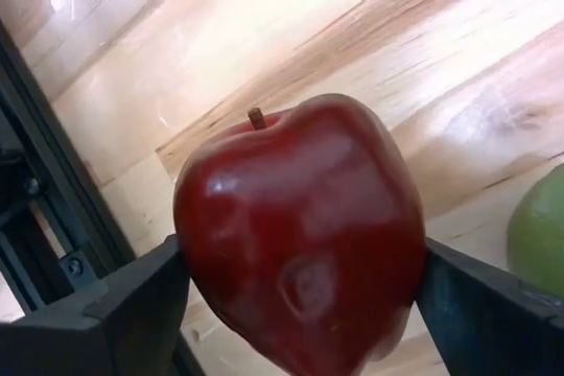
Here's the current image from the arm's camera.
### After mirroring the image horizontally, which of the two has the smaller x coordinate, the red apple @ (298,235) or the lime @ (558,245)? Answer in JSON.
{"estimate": "the lime"}

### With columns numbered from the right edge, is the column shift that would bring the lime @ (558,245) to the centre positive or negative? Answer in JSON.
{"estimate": "positive"}

